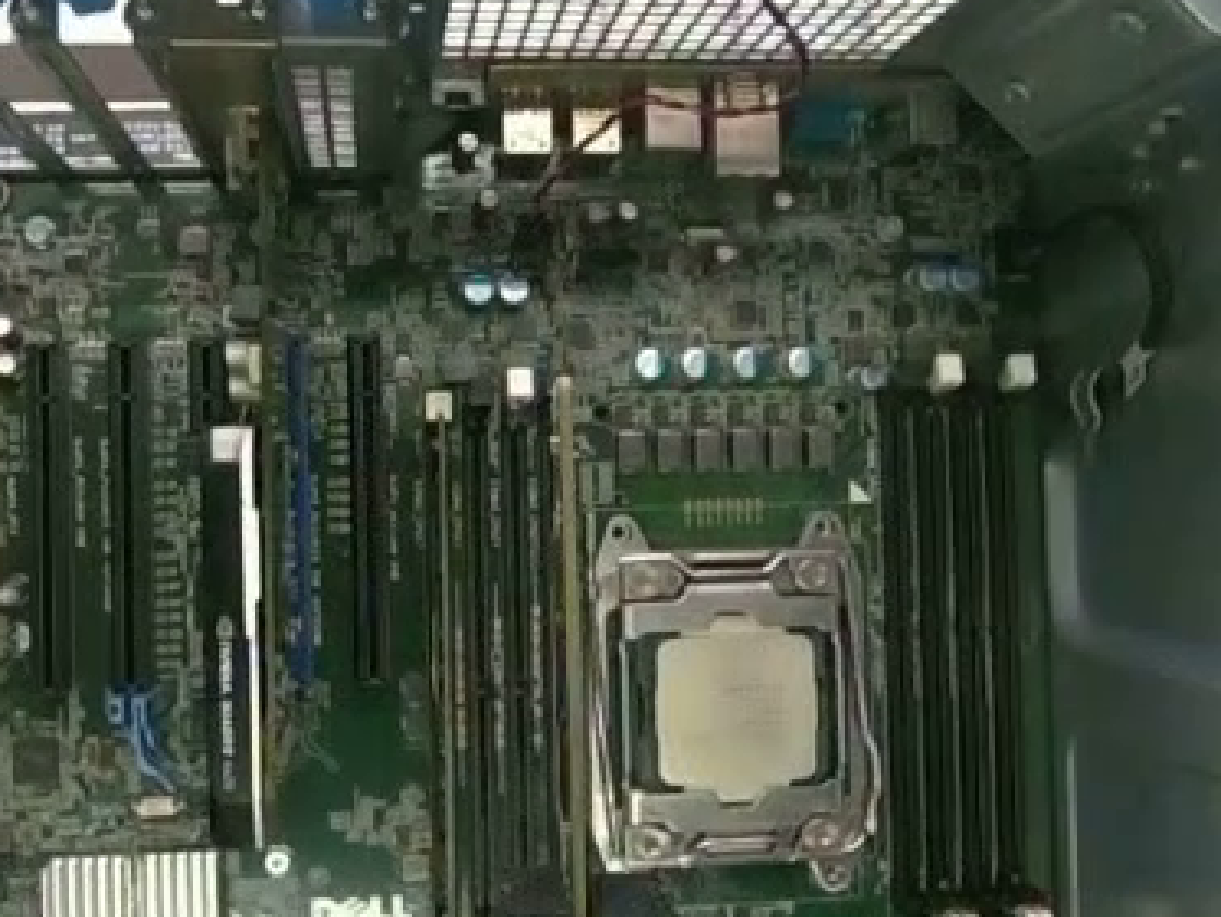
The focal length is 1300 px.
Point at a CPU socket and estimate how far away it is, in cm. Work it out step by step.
Position in the image: (738, 758)
Endpoints: (736, 551), (736, 862)
Span in pixels = 862 − 551 = 311 px
True span ≈ 8.2 cm
Distance from the camera = focal length × true span / span in pixels = 1300 × 8.2 / 311 = 34.3 cm
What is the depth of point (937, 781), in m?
0.351
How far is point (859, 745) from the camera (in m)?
0.348
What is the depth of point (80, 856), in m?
0.331
